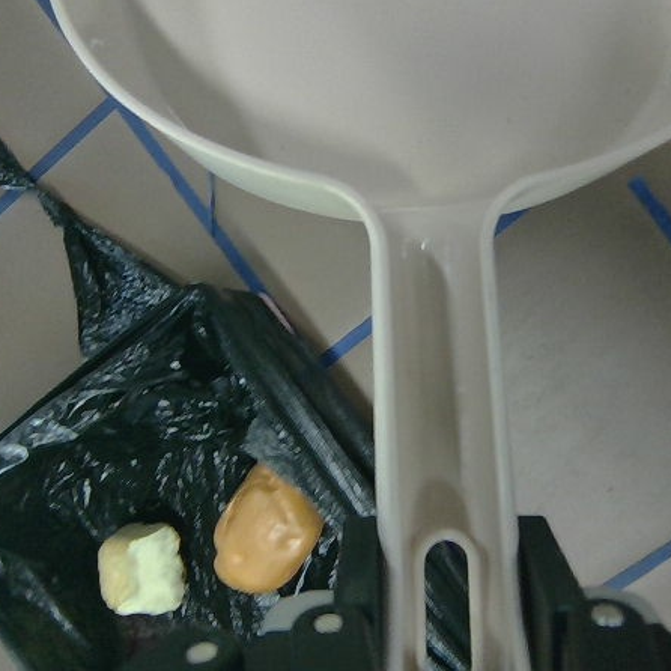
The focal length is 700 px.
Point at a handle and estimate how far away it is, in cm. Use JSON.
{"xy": [444, 489], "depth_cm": 15.0}
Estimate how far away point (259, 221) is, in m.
0.48
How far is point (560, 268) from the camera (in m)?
0.46
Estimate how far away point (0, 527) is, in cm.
48.3
